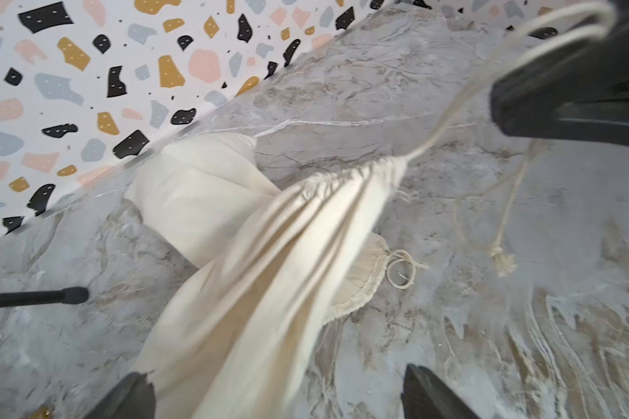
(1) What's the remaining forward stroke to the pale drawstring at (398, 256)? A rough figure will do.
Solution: 222 millimeters
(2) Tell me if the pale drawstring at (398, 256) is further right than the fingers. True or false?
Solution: True
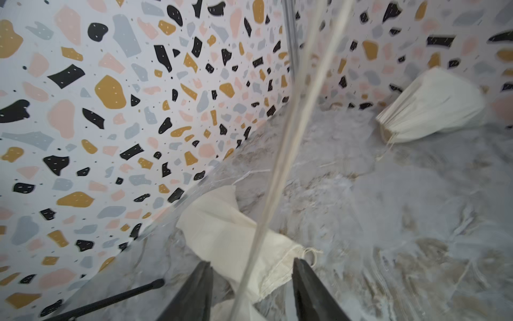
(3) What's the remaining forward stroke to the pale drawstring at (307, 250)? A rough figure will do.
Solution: 208 millimeters
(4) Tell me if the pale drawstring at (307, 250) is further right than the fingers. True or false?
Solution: True
